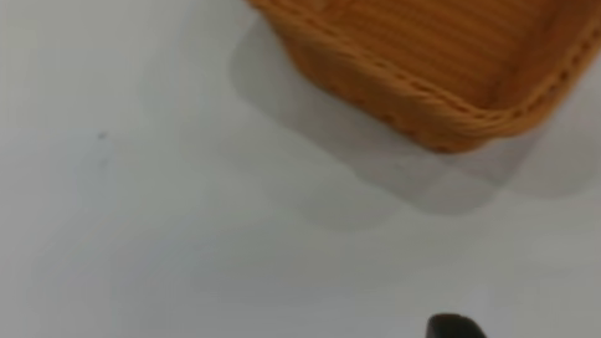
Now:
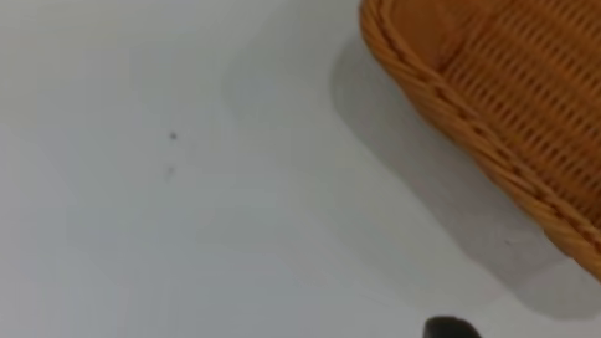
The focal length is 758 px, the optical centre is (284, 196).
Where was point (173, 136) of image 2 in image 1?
[101, 136]
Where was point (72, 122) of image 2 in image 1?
[10, 143]
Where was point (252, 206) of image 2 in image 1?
[180, 180]
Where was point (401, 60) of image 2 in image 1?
[273, 6]
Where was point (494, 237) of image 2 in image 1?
[388, 164]
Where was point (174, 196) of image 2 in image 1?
[109, 185]
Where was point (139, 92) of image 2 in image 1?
[66, 111]
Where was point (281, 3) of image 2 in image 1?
[177, 26]
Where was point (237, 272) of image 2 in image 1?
[175, 233]
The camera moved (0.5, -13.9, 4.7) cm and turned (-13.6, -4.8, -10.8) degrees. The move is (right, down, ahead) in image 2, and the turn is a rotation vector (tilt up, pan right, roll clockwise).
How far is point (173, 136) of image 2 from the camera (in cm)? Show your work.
Match in image 1: (101, 136)
Lens distortion: small
With the camera's turn undone = (101, 136) rotated by (13.6, 4.8, 10.8) degrees = (191, -78)
Disparity in y = -78 - 136 = -214 px
Pixels from centre = -78 - 196 = -274 px
Depth = (focal length * move down - pixels from centre * move ahead) / disparity = (758 * (-13.9) - (-274) * 4.7) / (-214) = (-10536.2 - (-1287.8)) / (-214) = -9248.4 / (-214) = 43.2 cm
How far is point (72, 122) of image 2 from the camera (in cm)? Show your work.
Match in image 1: (10, 143)
Lens distortion: small
With the camera's turn undone = (10, 143) rotated by (13.6, 4.8, 10.8) degrees = (99, -87)
Disparity in y = -87 - 122 = -209 px
Pixels from centre = -87 - 196 = -283 px
Depth = (focal length * move down - pixels from centre * move ahead) / disparity = (758 * (-13.9) - (-283) * 4.7) / (-209) = (-10536.2 - (-1330.1)) / (-209) = -9206.1 / (-209) = 44.0 cm
